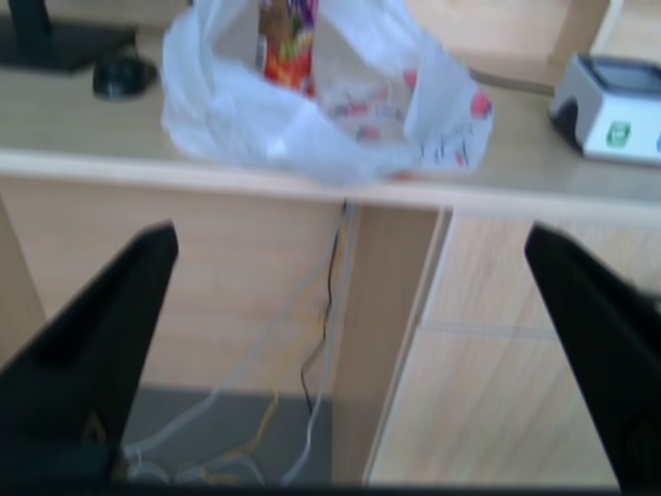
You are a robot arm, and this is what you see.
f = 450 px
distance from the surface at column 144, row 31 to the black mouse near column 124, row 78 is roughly 27 cm
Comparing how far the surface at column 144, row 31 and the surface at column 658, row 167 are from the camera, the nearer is the surface at column 658, row 167.
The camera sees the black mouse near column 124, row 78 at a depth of 46 cm.
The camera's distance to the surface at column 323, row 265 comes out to 98 cm.
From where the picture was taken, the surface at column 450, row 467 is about 60 cm away.
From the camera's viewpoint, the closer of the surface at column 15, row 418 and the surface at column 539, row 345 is the surface at column 15, row 418.
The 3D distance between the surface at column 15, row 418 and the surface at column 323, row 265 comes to 92 cm.
